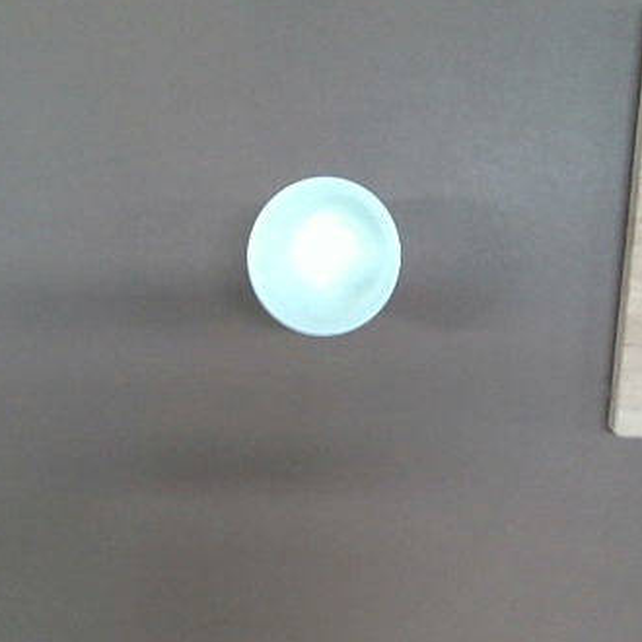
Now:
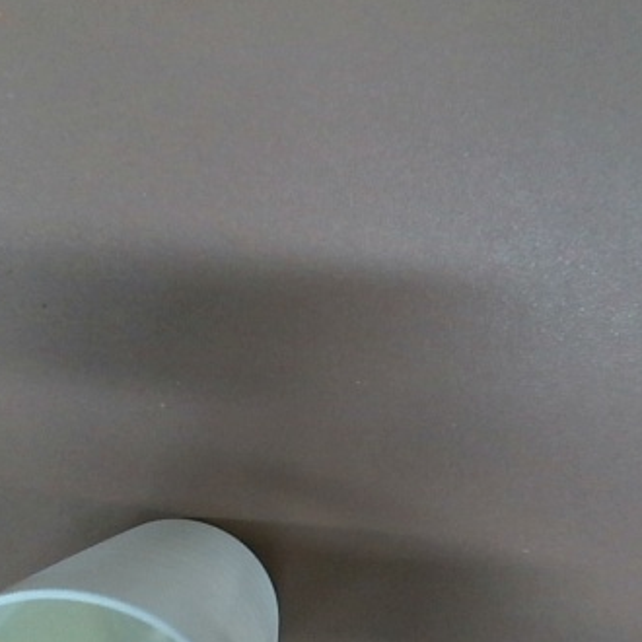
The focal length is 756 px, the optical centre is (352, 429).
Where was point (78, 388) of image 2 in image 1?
[279, 145]
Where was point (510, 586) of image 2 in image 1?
[499, 216]
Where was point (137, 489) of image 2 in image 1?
hidden
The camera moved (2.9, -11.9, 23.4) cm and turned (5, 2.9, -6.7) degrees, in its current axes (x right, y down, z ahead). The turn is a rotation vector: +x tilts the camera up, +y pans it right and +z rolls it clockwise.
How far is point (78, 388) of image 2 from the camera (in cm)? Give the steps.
Same point in image 1: (279, 145)
Lens distortion: small
Without the rotation = (279, 145) rotated by (-5, -2.9, 6.7) degrees = (272, 208)
Disparity in x = 272 - 78 = 194 px
Pixels from centre = 272 - 352 = -80 px
Depth = (focal length * move right - pixels from centre * move ahead) / disparity = (756 * 2.9 - (-80) * 23.4) / 194 = (2192.4 - (-1872)) / 194 = 4064.4 / 194 = 21.0 cm
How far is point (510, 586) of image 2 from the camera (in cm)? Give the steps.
Same point in image 1: (499, 216)
Lens distortion: small
Without the rotation = (499, 216) rotated by (-5, -2.9, 6.7) degrees = (477, 303)
Disparity in y = 303 - 586 = -283 px
Pixels from centre = 303 - 429 = -126 px
Depth = (focal length * move down - pixels from centre * move ahead) / disparity = (756 * (-11.9) - (-126) * 23.4) / (-283) = (-8996.4 - (-2948.4)) / (-283) = -6048 / (-283) = 21.4 cm
